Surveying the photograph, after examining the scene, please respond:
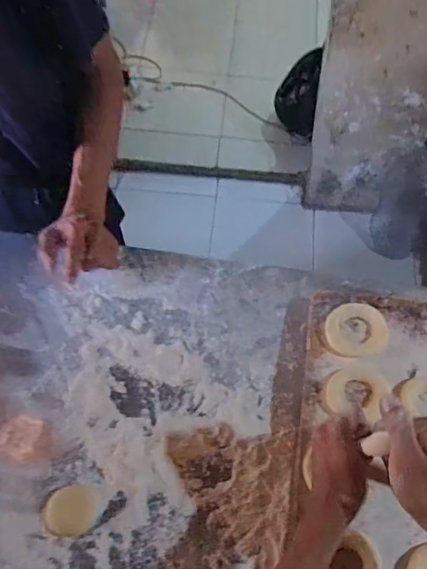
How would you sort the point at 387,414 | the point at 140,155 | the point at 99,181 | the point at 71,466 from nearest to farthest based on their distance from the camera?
the point at 387,414, the point at 71,466, the point at 99,181, the point at 140,155

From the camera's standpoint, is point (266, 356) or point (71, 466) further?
point (266, 356)

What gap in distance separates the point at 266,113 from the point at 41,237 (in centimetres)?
176.4

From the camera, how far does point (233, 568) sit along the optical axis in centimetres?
48.5

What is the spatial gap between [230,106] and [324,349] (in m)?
1.922

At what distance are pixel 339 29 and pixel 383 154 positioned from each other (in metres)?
0.403

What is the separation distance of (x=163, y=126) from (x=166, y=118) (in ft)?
0.193

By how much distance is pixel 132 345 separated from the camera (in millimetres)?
670

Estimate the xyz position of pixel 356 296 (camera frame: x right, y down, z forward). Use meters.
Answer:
(0.200, 0.020, 0.651)

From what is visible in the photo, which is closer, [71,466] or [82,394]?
[71,466]

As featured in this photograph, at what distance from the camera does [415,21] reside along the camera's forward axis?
1.494 meters

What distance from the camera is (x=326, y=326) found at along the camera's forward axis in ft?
1.997

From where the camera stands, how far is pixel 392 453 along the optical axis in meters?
0.355

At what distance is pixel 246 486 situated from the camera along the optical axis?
1.779 feet

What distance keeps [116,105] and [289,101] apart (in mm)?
1539

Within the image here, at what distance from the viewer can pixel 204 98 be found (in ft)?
7.795

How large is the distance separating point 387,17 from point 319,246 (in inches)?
27.83

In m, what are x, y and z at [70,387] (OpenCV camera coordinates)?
(-0.179, 0.140, 0.638)

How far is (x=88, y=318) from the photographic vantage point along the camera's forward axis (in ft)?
2.284

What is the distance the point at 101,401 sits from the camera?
2.035 feet

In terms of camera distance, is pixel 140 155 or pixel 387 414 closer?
pixel 387 414

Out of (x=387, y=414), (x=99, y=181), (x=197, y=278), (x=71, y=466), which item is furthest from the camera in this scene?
(x=99, y=181)

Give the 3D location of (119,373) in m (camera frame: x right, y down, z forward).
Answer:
(-0.119, 0.124, 0.647)
